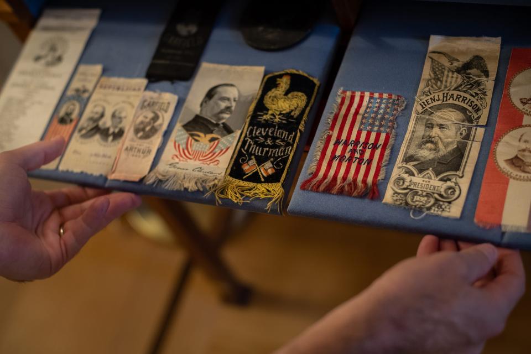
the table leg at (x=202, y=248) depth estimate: 56.3 inches.
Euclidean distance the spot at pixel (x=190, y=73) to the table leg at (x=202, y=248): 15.8 inches.
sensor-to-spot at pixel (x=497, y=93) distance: 39.6 inches.
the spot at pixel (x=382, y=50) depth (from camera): 42.7 inches.
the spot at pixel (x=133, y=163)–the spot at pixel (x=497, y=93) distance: 21.1 inches.
